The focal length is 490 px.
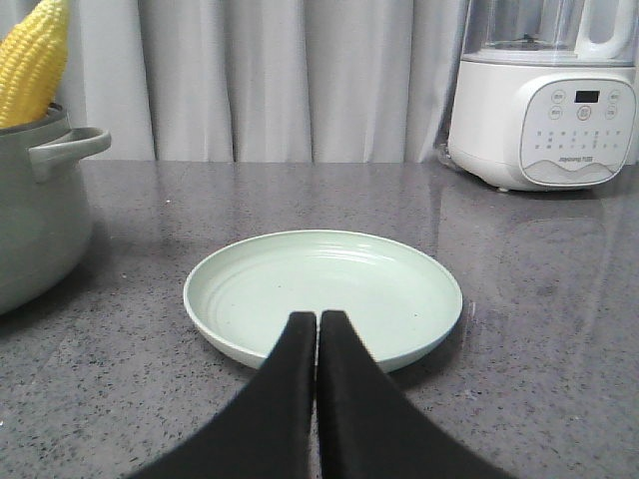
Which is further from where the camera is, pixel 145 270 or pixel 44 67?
pixel 145 270

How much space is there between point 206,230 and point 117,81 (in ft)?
1.180

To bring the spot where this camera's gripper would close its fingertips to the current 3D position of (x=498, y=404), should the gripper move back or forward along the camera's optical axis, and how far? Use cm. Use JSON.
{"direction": "forward", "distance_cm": 17.3}

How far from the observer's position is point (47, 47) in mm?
350

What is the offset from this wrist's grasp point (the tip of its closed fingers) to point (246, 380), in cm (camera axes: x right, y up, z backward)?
(-4.6, -6.6, -18.4)

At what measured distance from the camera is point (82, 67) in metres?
0.755

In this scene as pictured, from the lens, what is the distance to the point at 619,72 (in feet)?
2.018

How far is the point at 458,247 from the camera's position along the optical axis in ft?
1.657

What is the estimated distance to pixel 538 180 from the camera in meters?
0.639

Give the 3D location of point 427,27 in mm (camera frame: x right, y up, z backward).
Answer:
(164, 303, -772)

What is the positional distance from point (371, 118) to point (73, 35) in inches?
18.30

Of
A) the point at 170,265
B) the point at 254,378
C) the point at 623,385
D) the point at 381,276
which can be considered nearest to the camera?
the point at 254,378

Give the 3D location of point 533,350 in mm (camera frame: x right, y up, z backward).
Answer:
(145, -88, -343)

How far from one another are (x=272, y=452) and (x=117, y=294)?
0.374 m

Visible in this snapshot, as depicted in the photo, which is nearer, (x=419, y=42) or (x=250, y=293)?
(x=250, y=293)

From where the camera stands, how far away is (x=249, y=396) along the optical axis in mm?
79

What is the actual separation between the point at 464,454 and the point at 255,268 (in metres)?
0.362

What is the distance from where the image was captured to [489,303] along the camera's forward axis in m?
0.401

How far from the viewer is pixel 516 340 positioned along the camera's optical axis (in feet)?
1.162

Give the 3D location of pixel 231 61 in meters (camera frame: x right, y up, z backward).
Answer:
(-0.139, 0.250, -0.767)

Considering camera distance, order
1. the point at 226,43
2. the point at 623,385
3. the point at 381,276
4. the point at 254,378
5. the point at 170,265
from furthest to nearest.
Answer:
the point at 226,43, the point at 170,265, the point at 381,276, the point at 623,385, the point at 254,378

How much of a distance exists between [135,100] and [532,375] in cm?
67.6

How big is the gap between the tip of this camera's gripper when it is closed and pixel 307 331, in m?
0.019

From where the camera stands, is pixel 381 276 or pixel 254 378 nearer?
pixel 254 378

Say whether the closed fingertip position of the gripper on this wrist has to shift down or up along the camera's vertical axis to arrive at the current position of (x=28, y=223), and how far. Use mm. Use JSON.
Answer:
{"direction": "up", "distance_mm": 30}

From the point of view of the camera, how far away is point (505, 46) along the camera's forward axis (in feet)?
2.282

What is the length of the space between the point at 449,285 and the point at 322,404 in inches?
11.38
